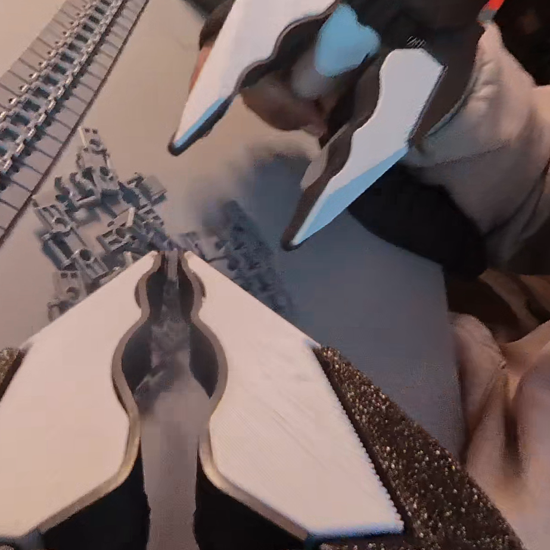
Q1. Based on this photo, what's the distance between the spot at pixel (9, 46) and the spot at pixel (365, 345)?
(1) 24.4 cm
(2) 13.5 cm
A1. (1)

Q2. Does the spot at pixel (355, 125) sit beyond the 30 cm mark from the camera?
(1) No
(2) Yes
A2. (1)

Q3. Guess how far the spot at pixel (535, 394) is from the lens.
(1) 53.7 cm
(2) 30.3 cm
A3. (2)

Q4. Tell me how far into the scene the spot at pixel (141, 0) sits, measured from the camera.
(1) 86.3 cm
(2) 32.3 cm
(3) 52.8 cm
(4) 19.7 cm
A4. (2)

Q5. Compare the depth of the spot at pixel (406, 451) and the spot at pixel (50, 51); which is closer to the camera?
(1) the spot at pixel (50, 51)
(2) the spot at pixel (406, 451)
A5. (2)

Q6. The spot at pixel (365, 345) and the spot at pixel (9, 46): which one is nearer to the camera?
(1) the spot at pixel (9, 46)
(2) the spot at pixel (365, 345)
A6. (1)

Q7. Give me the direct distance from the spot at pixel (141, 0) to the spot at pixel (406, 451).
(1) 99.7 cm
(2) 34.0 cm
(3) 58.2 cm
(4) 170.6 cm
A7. (2)

